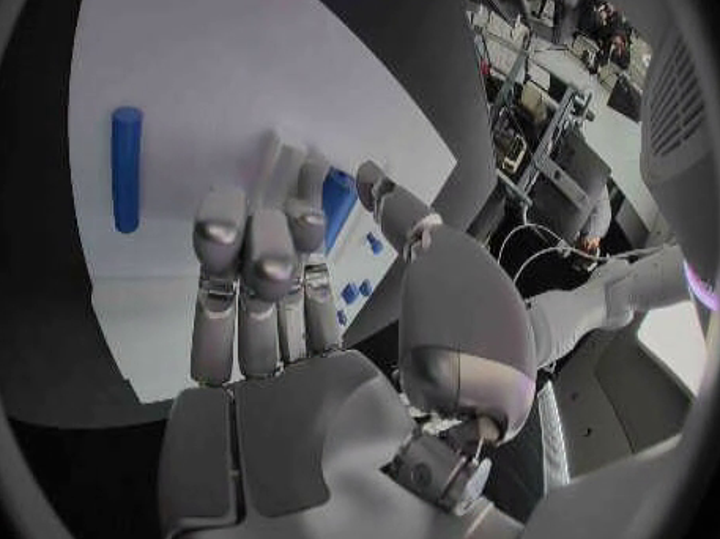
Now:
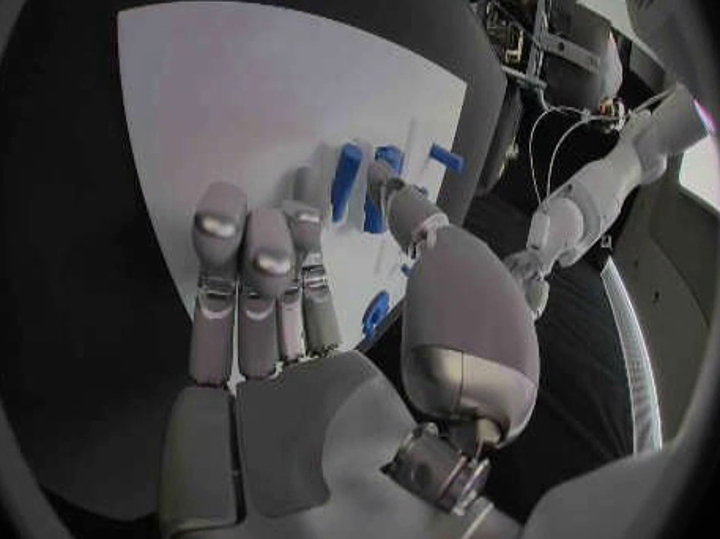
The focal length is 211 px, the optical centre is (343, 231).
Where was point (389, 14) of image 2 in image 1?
[398, 46]
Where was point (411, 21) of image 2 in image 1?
[419, 67]
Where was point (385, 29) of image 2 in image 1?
[388, 57]
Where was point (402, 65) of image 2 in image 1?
[395, 104]
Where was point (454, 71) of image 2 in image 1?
[447, 141]
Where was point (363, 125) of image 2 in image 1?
[332, 142]
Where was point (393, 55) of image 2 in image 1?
[387, 89]
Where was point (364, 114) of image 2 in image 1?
[337, 132]
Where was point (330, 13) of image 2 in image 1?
[332, 6]
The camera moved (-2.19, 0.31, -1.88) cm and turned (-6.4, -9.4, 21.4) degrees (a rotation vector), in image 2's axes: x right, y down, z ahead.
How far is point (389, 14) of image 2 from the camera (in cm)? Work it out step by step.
Match in image 1: (398, 46)
Lens distortion: too large to triangulate
Depth ≈ 13.0 cm
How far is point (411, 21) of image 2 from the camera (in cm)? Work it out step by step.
Match in image 1: (419, 67)
Lens distortion: too large to triangulate
Depth ≈ 14.7 cm
